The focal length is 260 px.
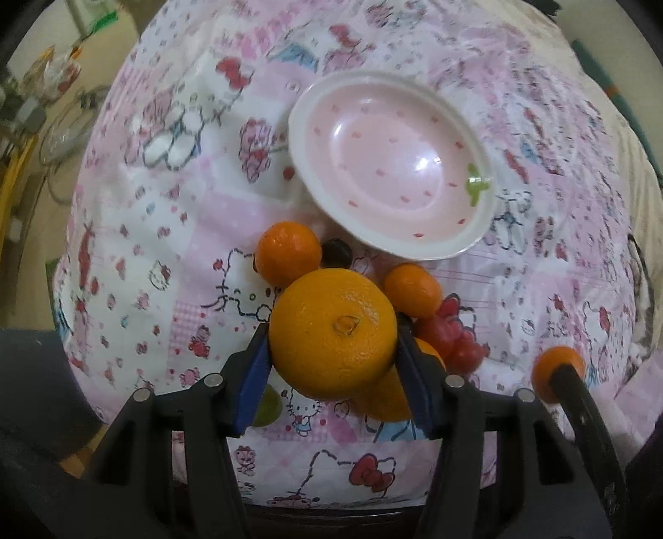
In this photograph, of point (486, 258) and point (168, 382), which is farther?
point (486, 258)

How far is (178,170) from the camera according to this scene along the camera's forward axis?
15.9cm

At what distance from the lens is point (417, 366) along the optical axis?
0.276 feet

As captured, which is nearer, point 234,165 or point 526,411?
point 526,411

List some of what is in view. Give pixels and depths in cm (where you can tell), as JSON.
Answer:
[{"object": "pink plate", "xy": [415, 248], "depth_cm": 17.9}, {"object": "dark round fruit", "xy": [336, 253], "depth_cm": 18.1}, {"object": "green fruit", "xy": [265, 405]}, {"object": "half-hidden orange", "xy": [382, 399], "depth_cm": 13.9}]

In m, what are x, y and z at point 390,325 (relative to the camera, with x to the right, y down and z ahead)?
(0.025, 0.023, 0.104)

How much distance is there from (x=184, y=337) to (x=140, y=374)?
1.89 inches

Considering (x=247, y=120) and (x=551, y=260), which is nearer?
(x=247, y=120)

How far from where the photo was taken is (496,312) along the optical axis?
7.95 inches

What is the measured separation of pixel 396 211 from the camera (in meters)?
0.207

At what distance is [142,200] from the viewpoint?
0.147m

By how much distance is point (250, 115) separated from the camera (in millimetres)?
173

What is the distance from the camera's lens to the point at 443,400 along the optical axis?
0.067 m

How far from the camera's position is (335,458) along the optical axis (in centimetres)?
15.1

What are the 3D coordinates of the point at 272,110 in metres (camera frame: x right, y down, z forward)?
(-0.050, -0.132, 0.181)

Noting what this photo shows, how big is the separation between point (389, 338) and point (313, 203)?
0.400ft

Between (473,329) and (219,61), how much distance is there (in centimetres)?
34.0

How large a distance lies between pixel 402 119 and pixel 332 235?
0.500 feet
